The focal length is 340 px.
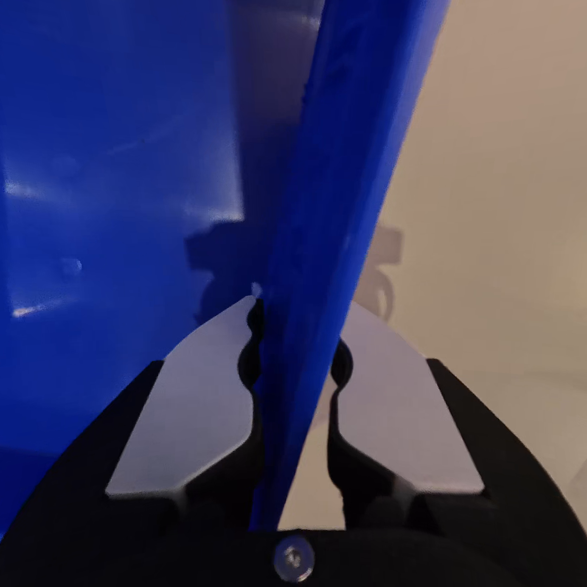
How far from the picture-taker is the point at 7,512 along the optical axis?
17.9 cm

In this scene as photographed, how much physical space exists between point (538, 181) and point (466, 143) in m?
0.039

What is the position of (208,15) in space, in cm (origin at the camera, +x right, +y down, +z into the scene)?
(-3.0, -10.0, 13.4)

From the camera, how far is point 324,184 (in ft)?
0.274

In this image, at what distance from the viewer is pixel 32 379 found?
189 mm

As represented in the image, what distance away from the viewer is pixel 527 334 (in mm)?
183

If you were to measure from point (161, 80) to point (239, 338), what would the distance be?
0.108m

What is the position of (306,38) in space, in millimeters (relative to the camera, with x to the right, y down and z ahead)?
(5, -94, 136)

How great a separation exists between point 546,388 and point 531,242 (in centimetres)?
9.3

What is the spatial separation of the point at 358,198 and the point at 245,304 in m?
0.069

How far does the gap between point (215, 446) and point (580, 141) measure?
0.187m

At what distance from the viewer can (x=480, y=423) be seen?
0.073 meters

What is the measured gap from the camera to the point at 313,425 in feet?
0.670

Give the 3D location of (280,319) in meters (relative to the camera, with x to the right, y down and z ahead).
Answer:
(-0.004, 0.010, 0.112)

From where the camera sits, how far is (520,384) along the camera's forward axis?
0.195m

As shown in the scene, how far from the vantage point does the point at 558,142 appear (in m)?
0.150

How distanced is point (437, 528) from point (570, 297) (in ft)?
0.572

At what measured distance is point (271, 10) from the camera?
0.133m
